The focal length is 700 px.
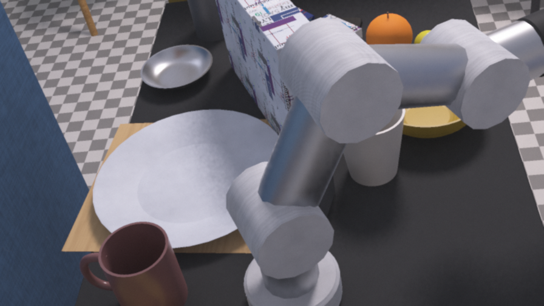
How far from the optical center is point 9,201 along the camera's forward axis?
1.352 meters

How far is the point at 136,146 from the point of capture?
3.345 feet

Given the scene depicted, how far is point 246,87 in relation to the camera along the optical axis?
1101 millimetres

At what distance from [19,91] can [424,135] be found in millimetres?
885

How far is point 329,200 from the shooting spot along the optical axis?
2.910ft

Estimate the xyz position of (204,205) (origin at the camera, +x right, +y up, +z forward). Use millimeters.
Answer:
(-89, -69, 924)

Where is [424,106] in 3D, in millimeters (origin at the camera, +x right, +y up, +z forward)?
(149, 46, 689)

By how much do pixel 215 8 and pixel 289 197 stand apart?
608mm

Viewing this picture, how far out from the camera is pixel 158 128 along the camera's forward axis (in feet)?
3.410

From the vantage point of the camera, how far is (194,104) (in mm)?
1102

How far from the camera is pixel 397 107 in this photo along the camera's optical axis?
629 mm

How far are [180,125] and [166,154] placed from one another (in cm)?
5.3

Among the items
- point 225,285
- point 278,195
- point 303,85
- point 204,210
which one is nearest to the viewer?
point 303,85

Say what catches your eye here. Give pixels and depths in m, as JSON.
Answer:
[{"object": "bowl", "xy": [176, 67], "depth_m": 1.181}, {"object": "plate", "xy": [181, 173], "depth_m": 0.978}, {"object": "mug", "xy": [135, 257], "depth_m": 0.829}]

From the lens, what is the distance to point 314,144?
2.096 feet

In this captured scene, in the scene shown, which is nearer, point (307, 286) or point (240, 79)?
point (307, 286)

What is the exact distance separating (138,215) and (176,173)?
0.088 meters

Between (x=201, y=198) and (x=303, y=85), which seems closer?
(x=303, y=85)
